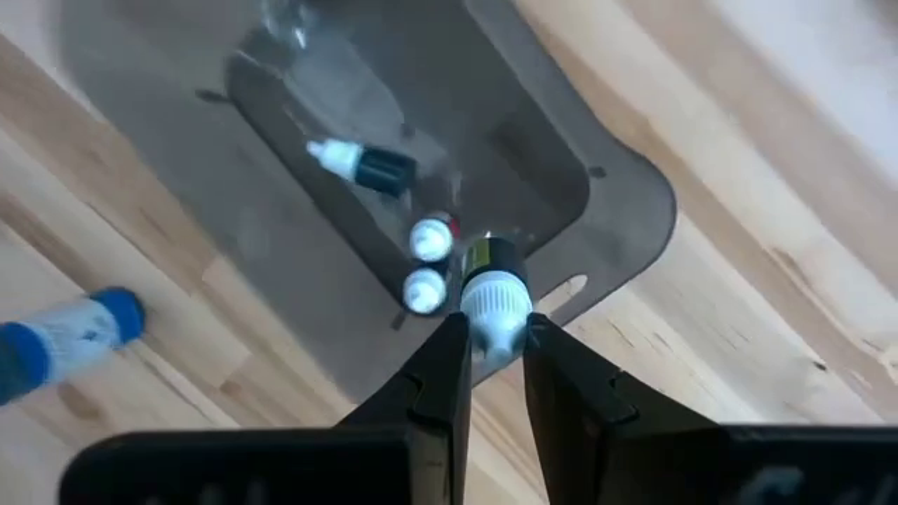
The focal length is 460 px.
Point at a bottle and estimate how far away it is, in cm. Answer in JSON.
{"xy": [54, 342], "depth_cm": 21.0}
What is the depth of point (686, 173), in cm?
21.8
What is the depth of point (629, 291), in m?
0.234
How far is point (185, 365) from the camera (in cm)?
26.9
